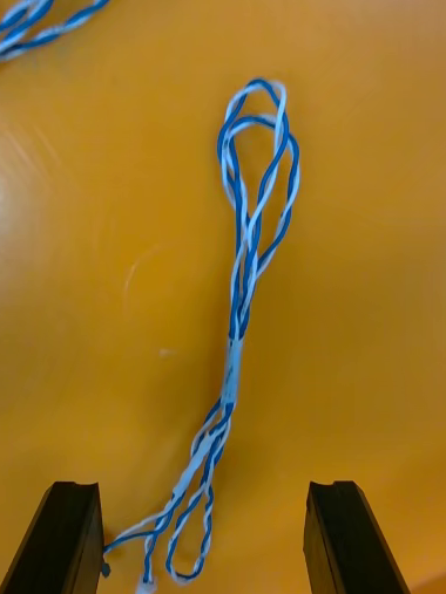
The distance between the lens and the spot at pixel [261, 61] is 10 centimetres.
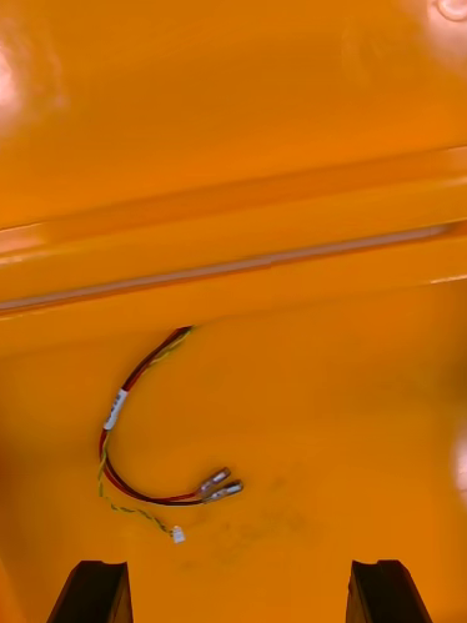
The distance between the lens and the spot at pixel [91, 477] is 25 centimetres.
